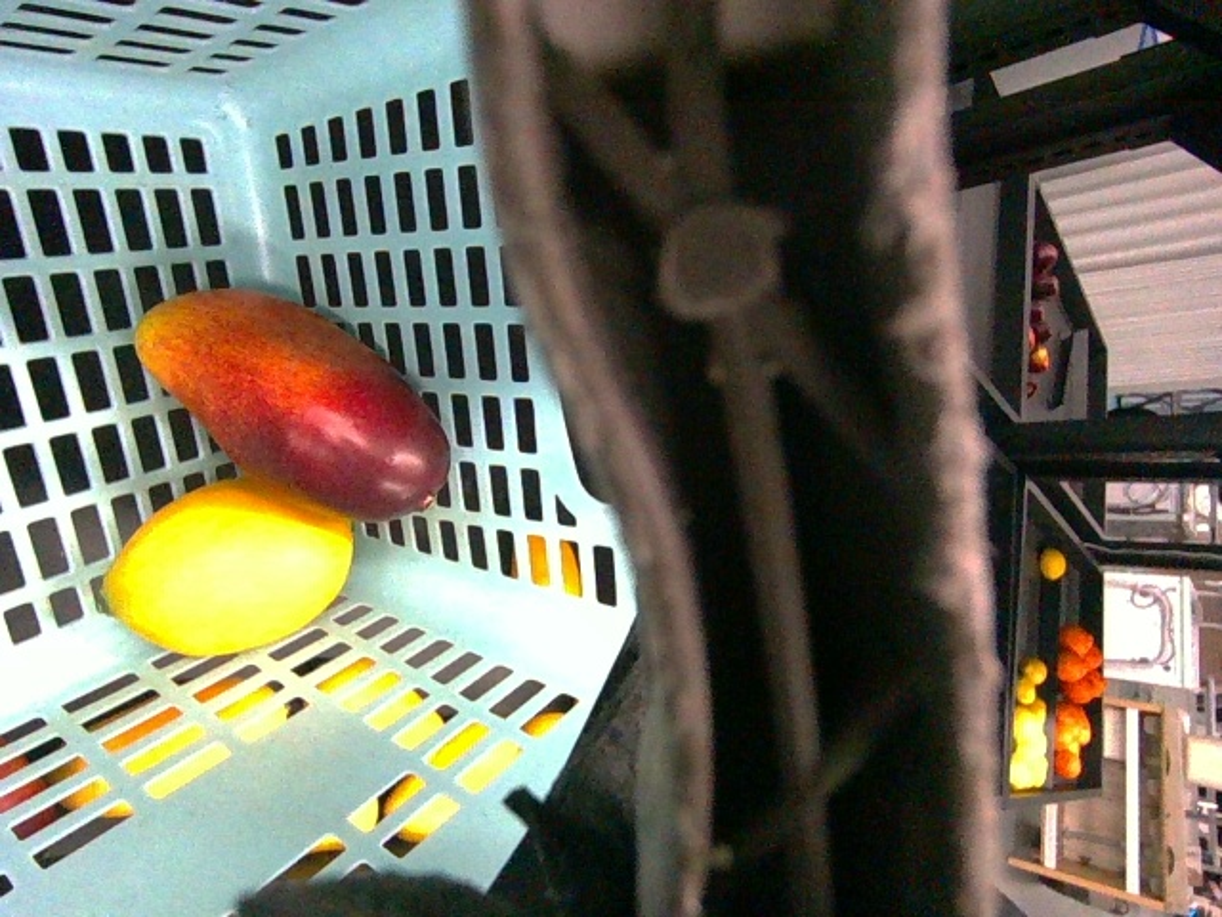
the red-to-orange mango at (302, 405) grasp width: 6.2 cm
the lemon at (243, 558) camera distance: 27.9 cm
the red-to-orange mango at (302, 405) longest visible dimension: 11.9 cm
true distance the basket at (281, 148) to the red-to-orange mango at (302, 405): 11.1 cm
the red-to-orange mango at (302, 405) depth: 26.0 cm
